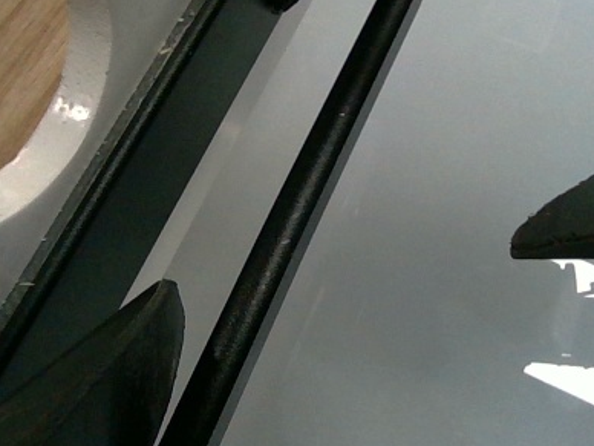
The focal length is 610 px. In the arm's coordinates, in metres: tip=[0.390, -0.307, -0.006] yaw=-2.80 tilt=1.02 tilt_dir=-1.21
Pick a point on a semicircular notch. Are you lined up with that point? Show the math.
Semicircular notch: pixel (72, 100)
Where the gripper would land if lowered straight down: (390, 424)
Error right in the picture: about -0.053 m
Error up in the picture: about 0.024 m
Picture right, in the arm's axes = (cos(yaw), sin(yaw)) = (cos(-2.80), sin(-2.80)) = (-0.942, -0.335)
Picture up, in the arm's axes = (-sin(yaw), cos(yaw)) = (0.335, -0.942)
Move = error right * picture right + error up * picture up = -0.053 * (-0.942, -0.335) + 0.024 * (0.335, -0.942) = (0.058, -0.005) m
New position = tip + move = (0.390, -0.307) + (0.058, -0.005) = (0.448, -0.312) m
Length of the move = sqrt(0.058^2 + (-0.005)^2) = 0.058 m
Lined up (within 0.02 m)? 0.058 >= 0.02, so no
